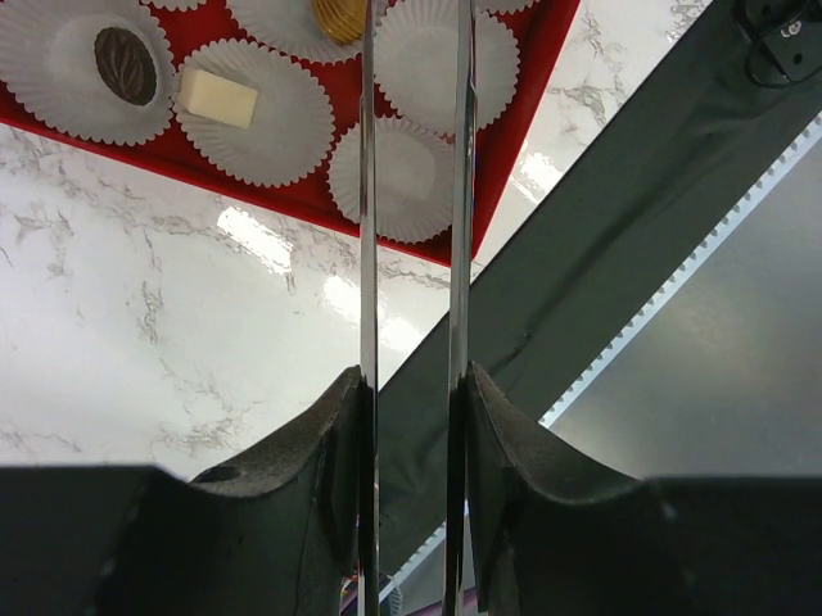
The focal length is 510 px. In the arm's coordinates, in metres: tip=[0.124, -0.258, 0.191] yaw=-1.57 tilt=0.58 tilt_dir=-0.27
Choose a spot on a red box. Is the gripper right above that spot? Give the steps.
Red box: at (541, 26)
Spot straight below the gripper: (367, 249)
Error right in the picture ~ 0.092 m
Error up in the picture ~ 0.123 m
Picture right, in the arm's axes = (cos(yaw), sin(yaw)) = (cos(-1.57), sin(-1.57)) = (0.001, -1.000)
Picture up, in the arm's axes = (-sin(yaw), cos(yaw)) = (1.000, 0.001)
Move = error right * picture right + error up * picture up = 0.092 * (0.001, -1.000) + 0.123 * (1.000, 0.001) = (0.123, -0.092) m
Target = tip + move = (0.124, -0.258) + (0.123, -0.092) = (0.247, -0.350) m
Length of the move = sqrt(0.123**2 + (-0.092)**2) = 0.154 m
Lined up (within 0.02 m)? 0.154 >= 0.02, so no
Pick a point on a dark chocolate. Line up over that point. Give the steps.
Dark chocolate: at (126, 71)
Spot straight below the gripper: (367, 249)
Error right in the picture ~ -0.119 m
Error up in the picture ~ 0.101 m
Picture right, in the arm's axes = (cos(yaw), sin(yaw)) = (cos(-1.57), sin(-1.57)) = (0.001, -1.000)
Picture up, in the arm's axes = (-sin(yaw), cos(yaw)) = (1.000, 0.001)
Move = error right * picture right + error up * picture up = -0.119 * (0.001, -1.000) + 0.101 * (1.000, 0.001) = (0.101, 0.119) m
Target = tip + move = (0.124, -0.258) + (0.101, 0.119) = (0.225, -0.139) m
Length of the move = sqrt(0.101**2 + 0.119**2) = 0.156 m
Lined up already (within 0.02 m)? 0.156 >= 0.02, so no
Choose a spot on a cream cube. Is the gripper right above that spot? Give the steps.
Cream cube: at (212, 96)
Spot straight below the gripper: (367, 249)
Error right in the picture ~ -0.077 m
Error up in the picture ~ 0.088 m
Picture right, in the arm's axes = (cos(yaw), sin(yaw)) = (cos(-1.57), sin(-1.57)) = (0.001, -1.000)
Picture up, in the arm's axes = (-sin(yaw), cos(yaw)) = (1.000, 0.001)
Move = error right * picture right + error up * picture up = -0.077 * (0.001, -1.000) + 0.088 * (1.000, 0.001) = (0.088, 0.077) m
Target = tip + move = (0.124, -0.258) + (0.088, 0.077) = (0.212, -0.181) m
Length of the move = sqrt(0.088**2 + 0.077**2) = 0.117 m
Lined up (within 0.02 m)? 0.117 >= 0.02, so no
